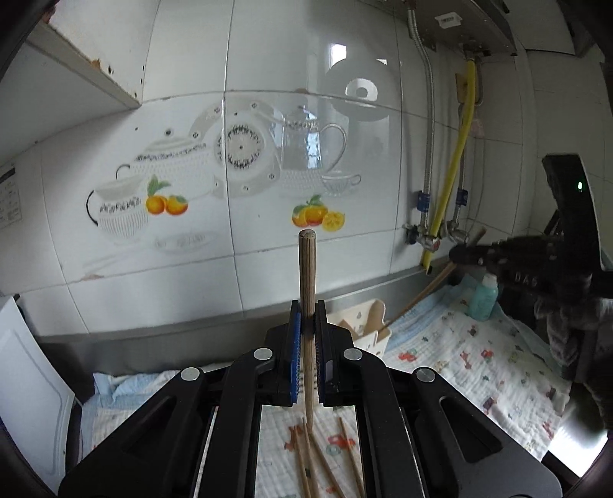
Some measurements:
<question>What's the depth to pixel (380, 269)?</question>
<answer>Looks like 50.6 centimeters.</answer>
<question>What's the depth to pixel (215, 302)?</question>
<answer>Looks like 37.2 centimeters.</answer>
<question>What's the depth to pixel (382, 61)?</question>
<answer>Looks like 33.2 centimeters.</answer>
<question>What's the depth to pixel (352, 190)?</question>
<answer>Looks like 40.6 centimeters.</answer>
